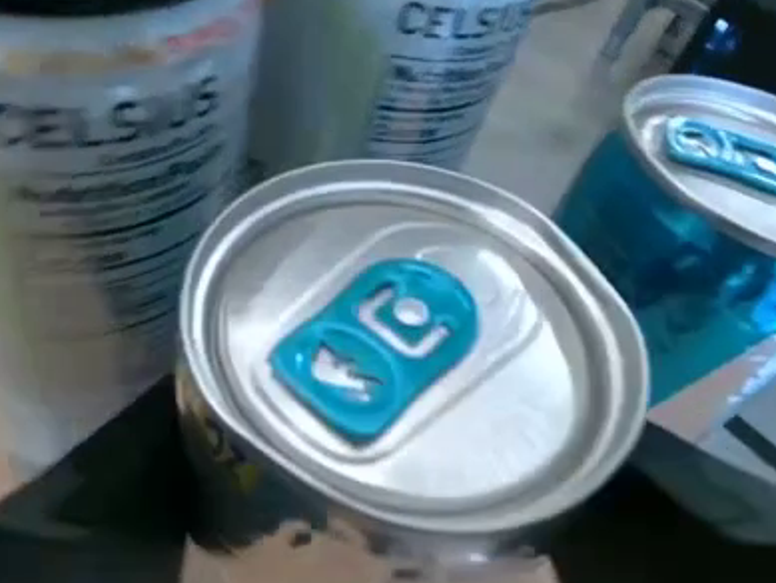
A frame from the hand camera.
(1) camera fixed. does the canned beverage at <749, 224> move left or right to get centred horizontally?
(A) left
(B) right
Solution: A
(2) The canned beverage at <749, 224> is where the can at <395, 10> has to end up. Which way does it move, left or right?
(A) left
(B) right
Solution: B
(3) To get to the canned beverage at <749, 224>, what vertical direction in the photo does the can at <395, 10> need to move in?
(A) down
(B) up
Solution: A
